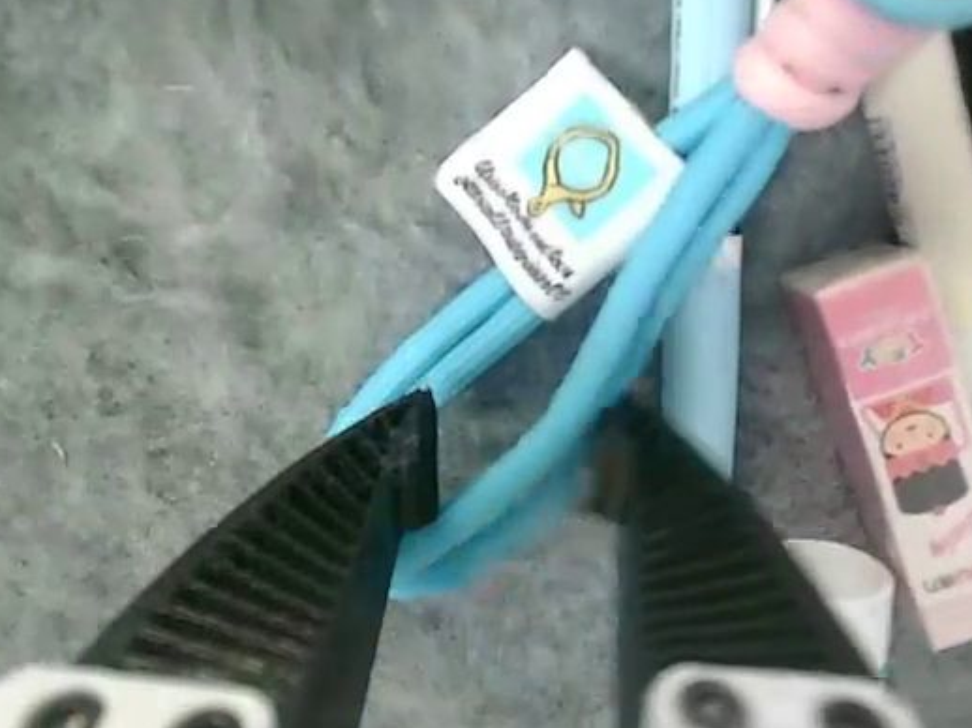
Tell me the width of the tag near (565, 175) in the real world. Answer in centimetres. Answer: 2.9 cm
